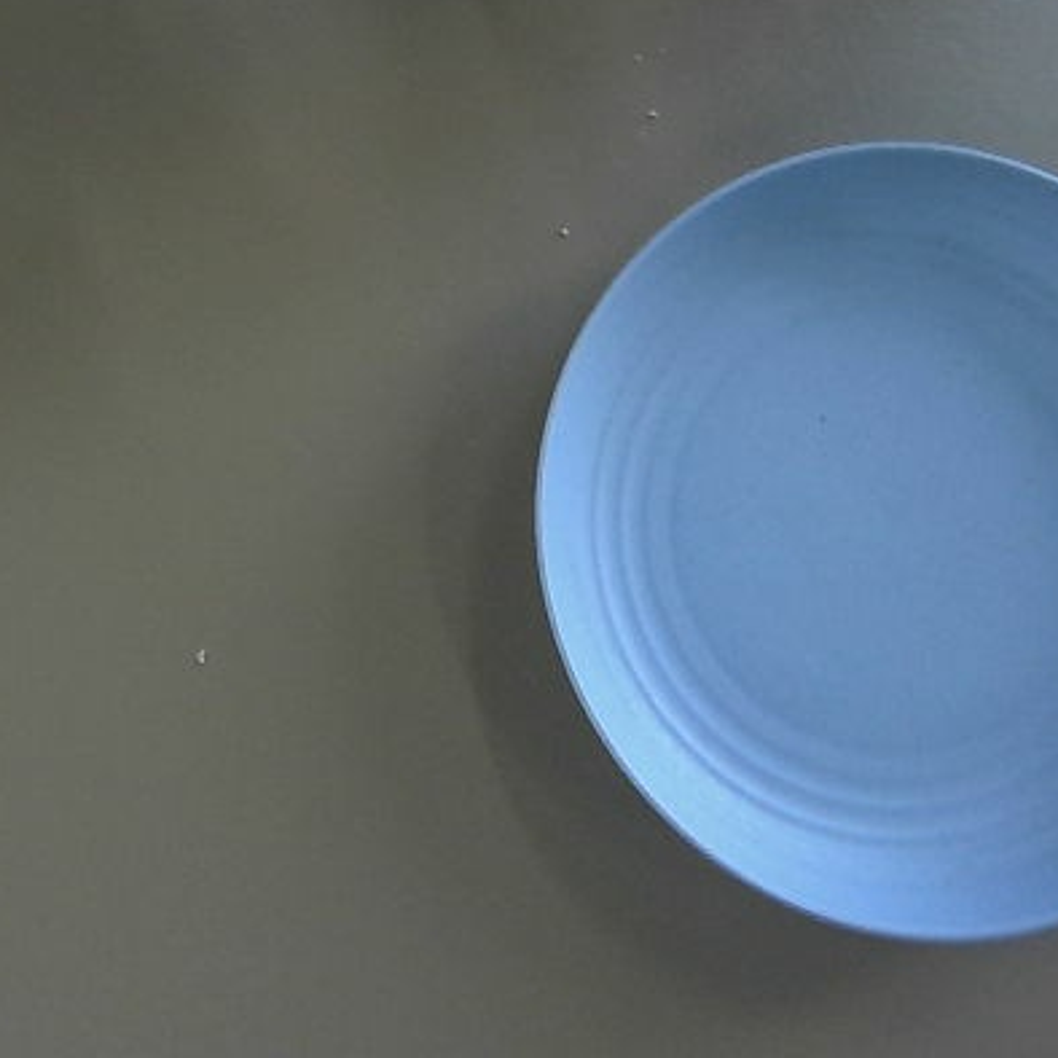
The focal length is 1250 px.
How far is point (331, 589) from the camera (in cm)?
37.7
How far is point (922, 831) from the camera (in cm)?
36.5
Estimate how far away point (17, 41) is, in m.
0.397
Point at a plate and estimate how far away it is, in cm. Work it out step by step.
Location: (895, 506)
Opposite edges: (896, 146), (896, 935)
Size in pixels = 935 - 146 = 789 px
True size ≈ 22.8 cm
Distance from the camera = focal length * true size / size in pixels = 1250 * 22.8 / 789 = 36.1 cm
